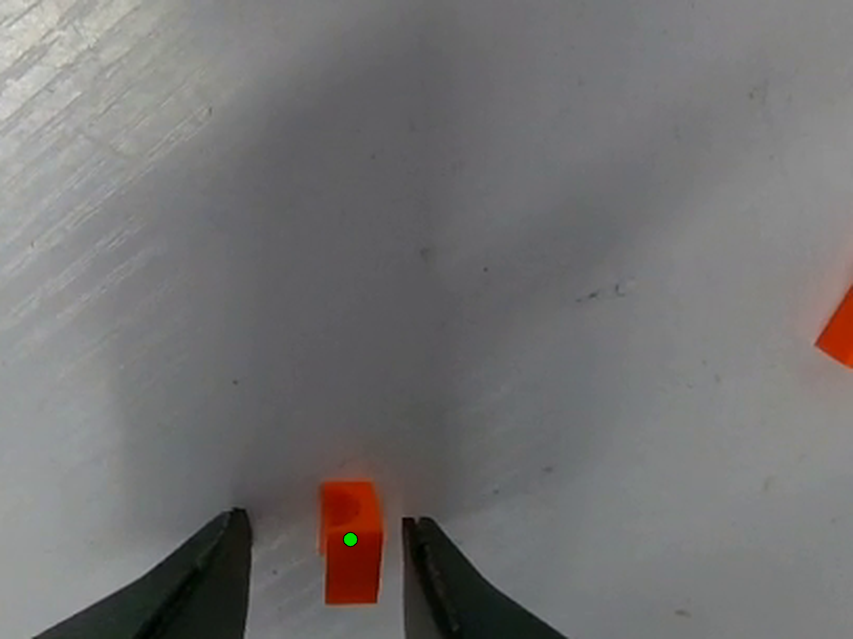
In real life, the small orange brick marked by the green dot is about two centimetres long.
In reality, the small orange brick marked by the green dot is one centimetre wide.
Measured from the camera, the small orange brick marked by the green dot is fourteen centimetres away.
